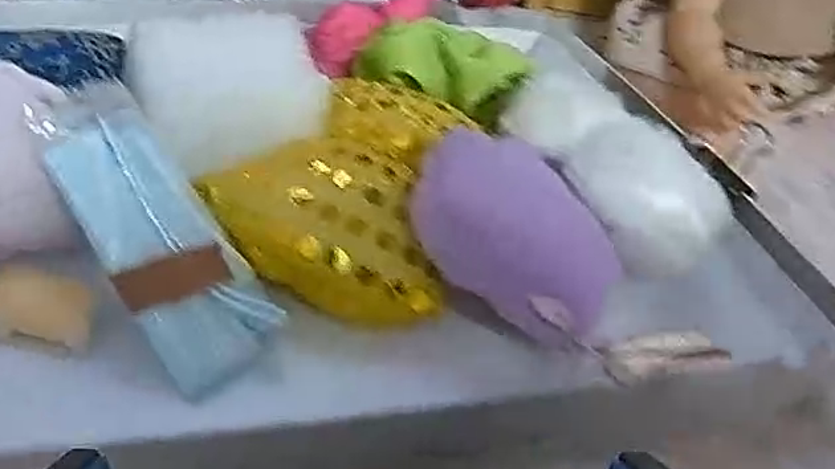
Q: From the camera's view, which side of the small tan foam block at pixel 36,304 should you push, right or left, to slide it toward the purple plush at pixel 506,232?
A: left
Q: If the purple plush at pixel 506,232 got shoved toward the small tan foam block at pixel 36,304, would it move to the right from the camera's view?
A: no
